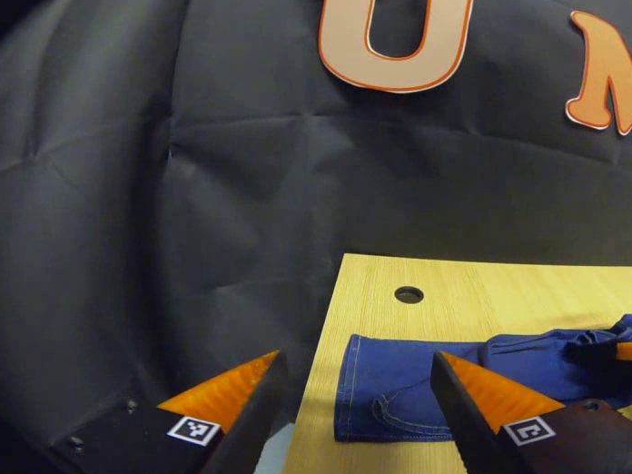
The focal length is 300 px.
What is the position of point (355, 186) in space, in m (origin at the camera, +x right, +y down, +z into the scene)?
(0.045, -0.067, 0.331)

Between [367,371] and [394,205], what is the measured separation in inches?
8.44

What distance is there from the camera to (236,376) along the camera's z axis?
0.378ft

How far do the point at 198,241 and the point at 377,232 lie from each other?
0.226 m

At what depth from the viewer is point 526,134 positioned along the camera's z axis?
22.3 cm

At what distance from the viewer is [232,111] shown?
28.2 centimetres

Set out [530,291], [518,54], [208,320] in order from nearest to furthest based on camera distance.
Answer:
[518,54], [530,291], [208,320]

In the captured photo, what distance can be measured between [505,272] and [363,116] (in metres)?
0.284

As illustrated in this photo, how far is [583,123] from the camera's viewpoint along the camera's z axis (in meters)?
0.181

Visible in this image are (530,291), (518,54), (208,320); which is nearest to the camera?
(518,54)

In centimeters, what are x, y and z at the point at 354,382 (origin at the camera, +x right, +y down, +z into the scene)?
(2.6, 12.9, 19.9)

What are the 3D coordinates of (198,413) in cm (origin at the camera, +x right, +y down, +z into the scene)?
(-4.7, 7.3, 8.2)

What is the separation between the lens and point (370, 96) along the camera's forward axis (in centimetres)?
26.3

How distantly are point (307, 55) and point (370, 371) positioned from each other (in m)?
0.348

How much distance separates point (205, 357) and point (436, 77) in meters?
0.513

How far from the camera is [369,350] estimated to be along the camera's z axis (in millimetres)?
230

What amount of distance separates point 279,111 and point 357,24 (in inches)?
5.39

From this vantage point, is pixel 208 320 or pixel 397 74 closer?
pixel 397 74

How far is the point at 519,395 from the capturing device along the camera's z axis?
0.253 ft

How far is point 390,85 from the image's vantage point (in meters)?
0.243

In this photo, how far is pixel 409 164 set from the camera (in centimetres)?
29.5

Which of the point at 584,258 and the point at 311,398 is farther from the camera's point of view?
the point at 584,258

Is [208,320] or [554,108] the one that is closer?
[554,108]
